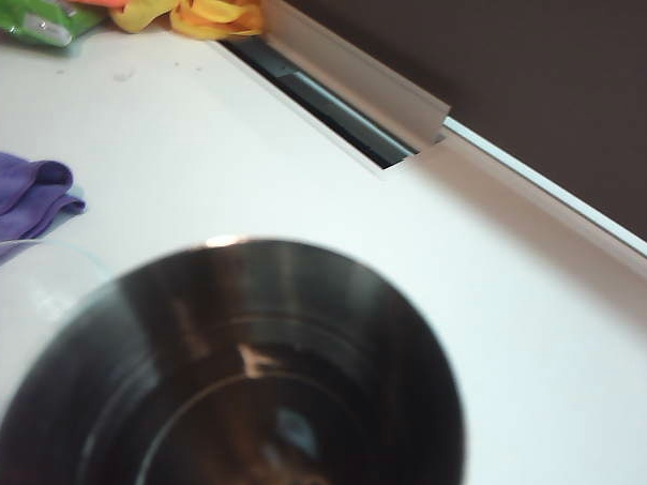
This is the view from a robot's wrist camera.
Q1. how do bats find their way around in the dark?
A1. many bats make high-pitched calls and listen for the echoes.

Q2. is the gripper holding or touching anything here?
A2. no gripper visible, so can't tell

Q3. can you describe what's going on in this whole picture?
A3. it's a tilted view of a white tabletop with a big, shiny, dark round container close up at the bottom. a purple cloth is at the left, and some yellow, orange and green things are at the top left. near the back edge there's a slot in the table with a raised flap, and the area beyond it is dark.

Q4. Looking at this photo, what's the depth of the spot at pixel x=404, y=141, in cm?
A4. Approximately 60.7 cm.

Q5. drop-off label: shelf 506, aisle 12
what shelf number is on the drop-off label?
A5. 506

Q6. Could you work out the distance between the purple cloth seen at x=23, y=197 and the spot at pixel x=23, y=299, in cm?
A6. roughly 10.4 cm

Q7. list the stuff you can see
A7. shiny dark round container, purple cloth, something clear, yellow and orange items, green packet, white table with a flap

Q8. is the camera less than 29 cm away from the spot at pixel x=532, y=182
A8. nope

